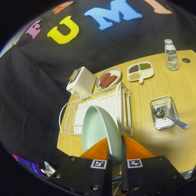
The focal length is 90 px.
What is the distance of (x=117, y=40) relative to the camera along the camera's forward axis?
0.534 m

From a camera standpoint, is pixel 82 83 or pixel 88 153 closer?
pixel 88 153

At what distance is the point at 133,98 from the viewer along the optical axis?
0.401 m

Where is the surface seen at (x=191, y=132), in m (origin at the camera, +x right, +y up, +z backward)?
(0.296, -0.133, -0.145)

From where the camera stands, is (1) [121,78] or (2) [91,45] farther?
(2) [91,45]

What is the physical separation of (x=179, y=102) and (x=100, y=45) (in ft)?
2.272

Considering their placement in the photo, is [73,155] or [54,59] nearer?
[73,155]

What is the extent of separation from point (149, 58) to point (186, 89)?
386 mm

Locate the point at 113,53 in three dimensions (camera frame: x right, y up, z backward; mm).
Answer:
(107, 430, -651)

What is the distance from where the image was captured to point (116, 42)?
0.557 metres

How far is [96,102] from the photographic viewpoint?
54.0 centimetres

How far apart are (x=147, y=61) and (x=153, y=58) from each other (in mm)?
78

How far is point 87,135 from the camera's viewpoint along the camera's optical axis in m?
0.246

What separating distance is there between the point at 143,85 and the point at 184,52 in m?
0.472

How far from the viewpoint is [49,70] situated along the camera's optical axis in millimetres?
886

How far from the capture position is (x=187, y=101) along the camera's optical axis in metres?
0.212

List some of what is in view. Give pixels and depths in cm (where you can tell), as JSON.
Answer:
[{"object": "wooden table", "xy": [187, 141], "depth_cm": 14.0}, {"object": "white wire rack", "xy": [108, 104]}, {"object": "small metal basket", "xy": [164, 113], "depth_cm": 23.7}, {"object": "bottle", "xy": [171, 56], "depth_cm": 25.4}, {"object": "plate", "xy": [101, 128]}, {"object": "divided tray", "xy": [140, 71], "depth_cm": 44.9}]

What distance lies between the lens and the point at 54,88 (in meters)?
1.028
